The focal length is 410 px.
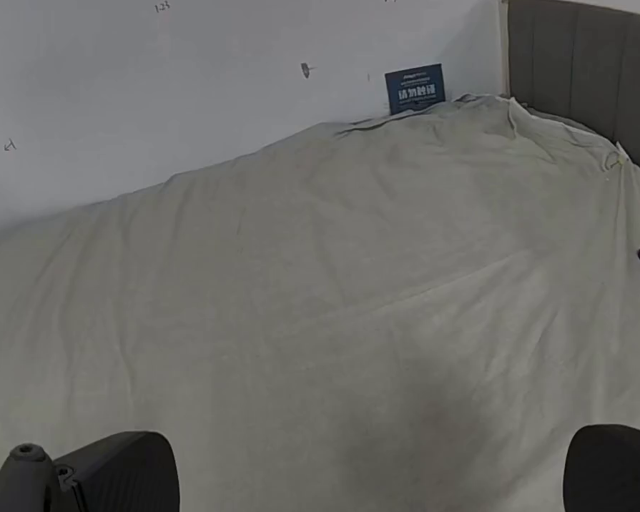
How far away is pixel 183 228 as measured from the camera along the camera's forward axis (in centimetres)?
83.2

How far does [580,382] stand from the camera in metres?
0.365

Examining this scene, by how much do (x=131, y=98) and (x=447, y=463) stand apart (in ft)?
3.790

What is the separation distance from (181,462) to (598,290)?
1.811ft

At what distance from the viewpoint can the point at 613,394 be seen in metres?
0.339

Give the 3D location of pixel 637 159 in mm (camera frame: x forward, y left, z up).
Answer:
(577, -579, 176)

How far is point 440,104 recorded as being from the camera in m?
1.085

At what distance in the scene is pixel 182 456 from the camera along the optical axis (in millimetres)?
423

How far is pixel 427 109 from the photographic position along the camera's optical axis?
1.073m

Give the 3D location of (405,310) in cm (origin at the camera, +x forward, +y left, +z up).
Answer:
(51.4, -11.0, -7.1)

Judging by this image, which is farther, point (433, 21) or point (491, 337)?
point (433, 21)

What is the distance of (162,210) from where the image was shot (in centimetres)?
93.7

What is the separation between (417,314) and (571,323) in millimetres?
195

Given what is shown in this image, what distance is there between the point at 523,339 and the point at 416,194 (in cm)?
36.0

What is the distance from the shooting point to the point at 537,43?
80.9 centimetres

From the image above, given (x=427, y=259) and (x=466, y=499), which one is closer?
(x=466, y=499)

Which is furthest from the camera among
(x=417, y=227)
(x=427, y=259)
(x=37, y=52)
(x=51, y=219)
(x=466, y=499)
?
(x=51, y=219)

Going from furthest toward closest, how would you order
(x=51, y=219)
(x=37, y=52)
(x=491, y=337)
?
(x=51, y=219) > (x=37, y=52) > (x=491, y=337)

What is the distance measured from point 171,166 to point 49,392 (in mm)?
799

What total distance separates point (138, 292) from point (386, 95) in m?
0.864

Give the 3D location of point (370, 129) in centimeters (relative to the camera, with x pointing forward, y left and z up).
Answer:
(104.6, -13.1, 34.0)

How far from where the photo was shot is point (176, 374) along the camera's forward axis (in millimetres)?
520

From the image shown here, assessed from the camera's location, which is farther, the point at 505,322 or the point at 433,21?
the point at 433,21
